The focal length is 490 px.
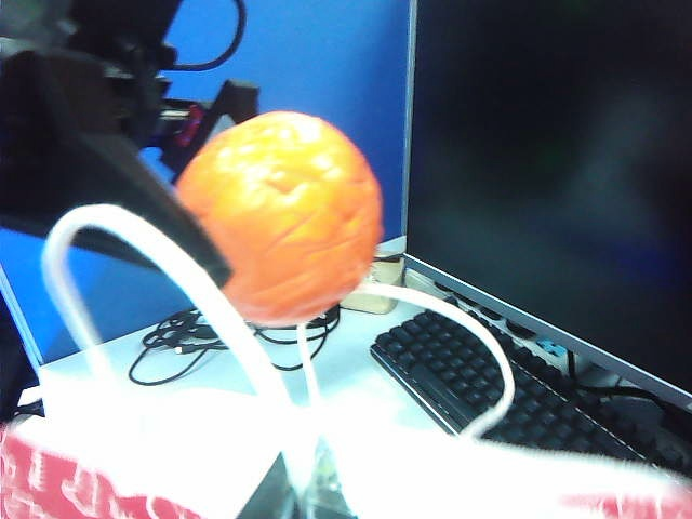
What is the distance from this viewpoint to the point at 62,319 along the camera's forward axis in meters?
0.626

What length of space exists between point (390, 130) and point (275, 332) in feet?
1.221

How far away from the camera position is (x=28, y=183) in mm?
149

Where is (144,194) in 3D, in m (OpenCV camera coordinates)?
(-0.061, -0.019, 0.144)

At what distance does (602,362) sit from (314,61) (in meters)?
0.514

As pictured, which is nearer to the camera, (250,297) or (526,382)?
(250,297)

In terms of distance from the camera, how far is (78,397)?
0.585 meters

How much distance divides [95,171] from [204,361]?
52.7 centimetres

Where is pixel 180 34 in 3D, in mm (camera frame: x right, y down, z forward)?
(-199, -259, 572)

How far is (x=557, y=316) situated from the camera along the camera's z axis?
0.440m

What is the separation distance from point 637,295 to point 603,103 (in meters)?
0.147

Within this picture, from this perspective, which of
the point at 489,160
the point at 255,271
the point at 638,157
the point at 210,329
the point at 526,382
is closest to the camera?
the point at 255,271

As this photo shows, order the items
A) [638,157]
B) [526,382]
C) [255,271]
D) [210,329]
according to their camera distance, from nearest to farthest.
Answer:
1. [255,271]
2. [638,157]
3. [526,382]
4. [210,329]

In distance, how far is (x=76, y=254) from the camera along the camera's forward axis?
60.7cm

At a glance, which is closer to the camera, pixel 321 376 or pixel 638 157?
pixel 638 157

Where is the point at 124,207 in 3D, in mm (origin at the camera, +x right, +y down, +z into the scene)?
(-68, -15, 147)

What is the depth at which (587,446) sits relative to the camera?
45.7 centimetres

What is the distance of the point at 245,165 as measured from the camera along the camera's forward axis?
0.513 feet

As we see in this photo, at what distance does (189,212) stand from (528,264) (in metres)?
0.358

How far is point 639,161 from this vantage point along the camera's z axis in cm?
34.3

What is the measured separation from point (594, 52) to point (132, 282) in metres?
0.588

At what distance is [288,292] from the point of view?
160mm

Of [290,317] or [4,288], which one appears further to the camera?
[4,288]
